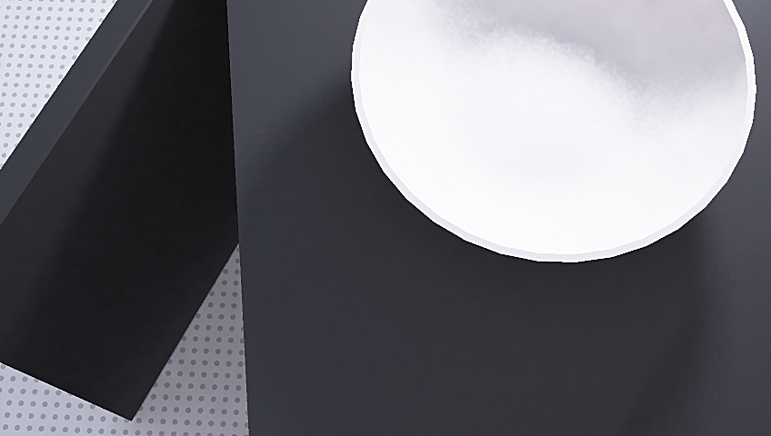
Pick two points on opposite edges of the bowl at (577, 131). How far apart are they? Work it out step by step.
Physical size ≈ 14.5 cm
Edge pixels: (363, 131), (749, 131)
Size in pixels = 749 − 363 = 386 px
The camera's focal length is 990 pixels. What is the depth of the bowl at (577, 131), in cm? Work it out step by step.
Depth = focal length × physical size ÷ size in pixels = 990 × 14.5 ÷ 386 = 37.2 cm
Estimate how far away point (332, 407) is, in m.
0.381
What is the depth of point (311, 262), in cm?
39.9
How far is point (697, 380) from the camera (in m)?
0.383
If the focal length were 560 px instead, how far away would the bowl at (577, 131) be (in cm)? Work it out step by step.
Depth = focal length × physical size ÷ size in pixels = 560 × 14.5 ÷ 386 = 21.0 cm
